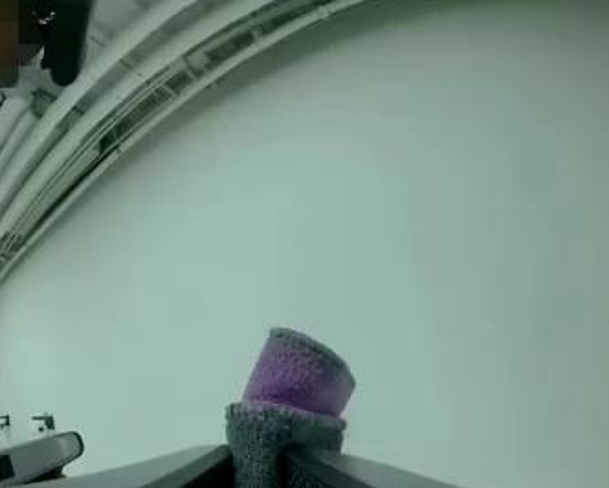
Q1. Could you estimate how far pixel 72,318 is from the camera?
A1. 127.5 cm

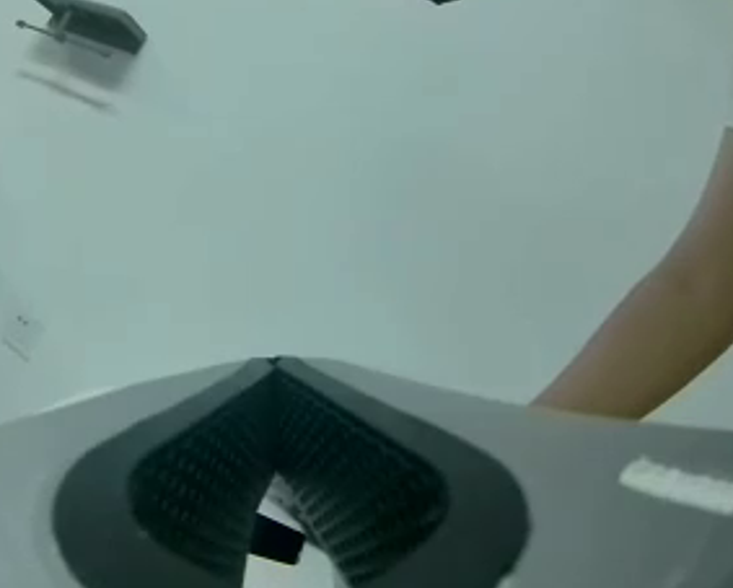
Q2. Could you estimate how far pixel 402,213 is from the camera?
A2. 63.6 cm

